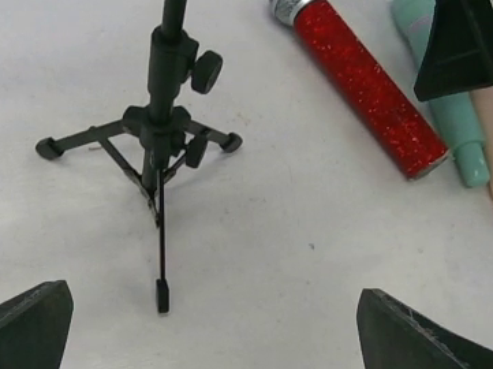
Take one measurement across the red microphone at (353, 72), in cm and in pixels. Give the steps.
Actual span ≈ 4.0 cm
Opposite edges: (336, 86), (374, 57)
Span in the image = √((374 − 336)² + (86 − 57)²) = 48 px
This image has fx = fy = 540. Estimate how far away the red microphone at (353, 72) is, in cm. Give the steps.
Distance from the camera = focal length × actual span / span in the image = 540 × 4.0 / 48 = 45.0 cm
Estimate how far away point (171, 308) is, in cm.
37.5
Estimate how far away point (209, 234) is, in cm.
40.6
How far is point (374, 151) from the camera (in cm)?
47.4
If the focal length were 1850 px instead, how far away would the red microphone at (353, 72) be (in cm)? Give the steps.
Distance from the camera = focal length × actual span / span in the image = 1850 × 4.0 / 48 = 154.2 cm
